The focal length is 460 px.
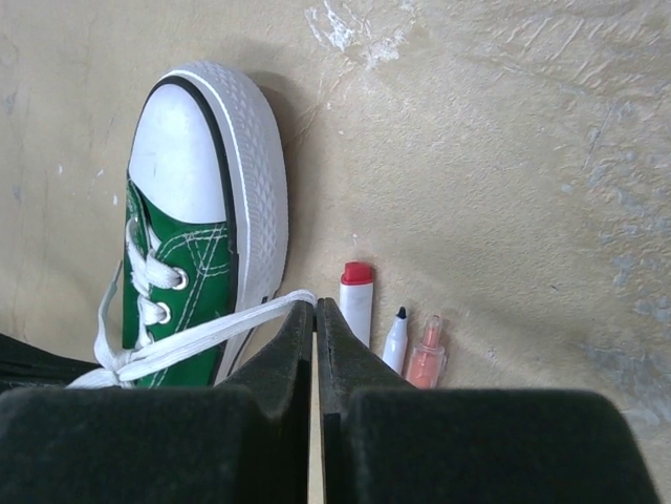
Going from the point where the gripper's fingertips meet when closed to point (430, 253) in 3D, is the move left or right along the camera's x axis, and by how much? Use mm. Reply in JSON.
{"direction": "right", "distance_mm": 41}

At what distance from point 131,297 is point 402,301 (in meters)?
0.12

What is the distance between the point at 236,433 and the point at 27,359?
0.25 meters

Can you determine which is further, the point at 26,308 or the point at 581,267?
the point at 26,308

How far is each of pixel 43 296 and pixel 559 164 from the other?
1.296ft

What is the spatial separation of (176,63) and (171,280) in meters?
0.12

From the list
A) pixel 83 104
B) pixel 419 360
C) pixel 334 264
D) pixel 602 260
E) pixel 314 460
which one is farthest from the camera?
pixel 83 104

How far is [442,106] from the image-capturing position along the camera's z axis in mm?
154

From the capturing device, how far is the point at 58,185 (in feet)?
1.05

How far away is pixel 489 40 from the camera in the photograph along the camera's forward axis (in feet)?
0.47

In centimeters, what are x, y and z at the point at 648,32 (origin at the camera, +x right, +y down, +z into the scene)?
(8.1, -5.7, 12.1)

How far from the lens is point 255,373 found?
3.29 inches

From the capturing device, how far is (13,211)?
0.38 meters

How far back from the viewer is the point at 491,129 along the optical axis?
0.482ft

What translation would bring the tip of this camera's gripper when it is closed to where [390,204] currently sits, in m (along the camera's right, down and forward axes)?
(0.027, -0.036, 0.023)

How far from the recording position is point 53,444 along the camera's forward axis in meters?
0.03

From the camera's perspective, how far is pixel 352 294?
0.578 ft

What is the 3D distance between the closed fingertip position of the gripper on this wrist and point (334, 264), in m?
0.04

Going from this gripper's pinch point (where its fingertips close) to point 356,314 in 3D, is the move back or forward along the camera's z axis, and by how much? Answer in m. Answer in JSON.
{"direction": "forward", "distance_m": 0.030}

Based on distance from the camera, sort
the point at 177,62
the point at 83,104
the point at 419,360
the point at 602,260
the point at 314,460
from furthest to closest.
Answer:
the point at 83,104, the point at 177,62, the point at 419,360, the point at 602,260, the point at 314,460

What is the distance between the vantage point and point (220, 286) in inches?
7.34

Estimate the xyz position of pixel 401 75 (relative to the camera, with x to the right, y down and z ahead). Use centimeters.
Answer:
(2.3, -6.2, 16.1)

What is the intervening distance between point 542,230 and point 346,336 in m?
0.08

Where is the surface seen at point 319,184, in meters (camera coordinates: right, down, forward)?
(-0.007, -0.028, 0.189)

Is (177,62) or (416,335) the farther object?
(177,62)

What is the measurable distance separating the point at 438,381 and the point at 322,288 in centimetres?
6.1

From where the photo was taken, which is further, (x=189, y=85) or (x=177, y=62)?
(x=177, y=62)
